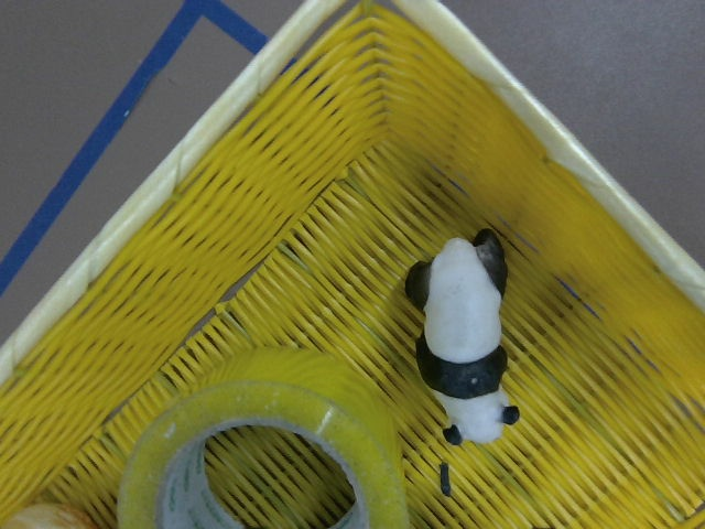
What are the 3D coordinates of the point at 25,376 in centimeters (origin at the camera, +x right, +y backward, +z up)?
(-11.8, -18.2, -4.1)

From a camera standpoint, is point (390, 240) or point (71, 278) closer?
point (71, 278)

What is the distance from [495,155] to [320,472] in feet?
0.525

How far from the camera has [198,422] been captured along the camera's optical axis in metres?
0.186

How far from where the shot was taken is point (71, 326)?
18.0cm

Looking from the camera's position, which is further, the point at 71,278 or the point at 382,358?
the point at 382,358

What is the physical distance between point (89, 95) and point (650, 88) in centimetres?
25.0

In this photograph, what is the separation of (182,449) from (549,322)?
0.521ft

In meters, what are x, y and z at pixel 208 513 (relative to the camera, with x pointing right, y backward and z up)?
(-0.066, -0.232, -0.114)

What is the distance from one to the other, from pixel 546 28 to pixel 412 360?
156 millimetres

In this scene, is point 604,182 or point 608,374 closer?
point 604,182

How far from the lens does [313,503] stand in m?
0.238

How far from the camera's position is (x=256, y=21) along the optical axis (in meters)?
0.227

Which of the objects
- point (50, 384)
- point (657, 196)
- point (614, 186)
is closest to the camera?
point (614, 186)

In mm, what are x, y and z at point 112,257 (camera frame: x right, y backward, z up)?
(-82, -173, 2)

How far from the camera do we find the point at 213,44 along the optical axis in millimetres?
229

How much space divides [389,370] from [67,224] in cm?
16.6

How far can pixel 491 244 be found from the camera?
19.8 cm

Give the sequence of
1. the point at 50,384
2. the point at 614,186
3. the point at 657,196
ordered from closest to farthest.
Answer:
the point at 614,186
the point at 50,384
the point at 657,196

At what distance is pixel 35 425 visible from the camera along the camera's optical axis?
0.205 m

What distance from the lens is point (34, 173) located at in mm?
240

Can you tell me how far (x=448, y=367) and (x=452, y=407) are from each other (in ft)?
0.064

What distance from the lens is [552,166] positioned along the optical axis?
0.168 metres
